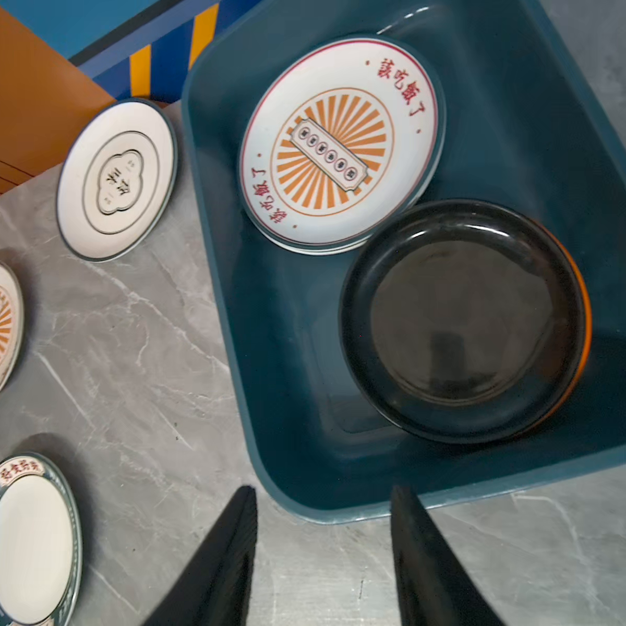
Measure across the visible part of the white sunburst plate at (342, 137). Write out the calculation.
Physical size ~ 17.8 cm
Edges: (250, 216), (430, 71)
Size in pixels = sqrt((430 - 250)**2 + (216 - 71)**2) = 231 px
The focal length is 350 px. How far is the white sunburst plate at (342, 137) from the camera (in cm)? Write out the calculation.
Distance from the camera = focal length * physical size / size in pixels = 350 * 17.8 / 231 = 27.0 cm
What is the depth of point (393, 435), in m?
0.262
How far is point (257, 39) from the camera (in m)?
0.296
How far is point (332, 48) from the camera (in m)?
0.306
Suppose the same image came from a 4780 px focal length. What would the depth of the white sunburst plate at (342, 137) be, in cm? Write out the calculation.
Distance from the camera = focal length * physical size / size in pixels = 4780 * 17.8 / 231 = 368.3 cm
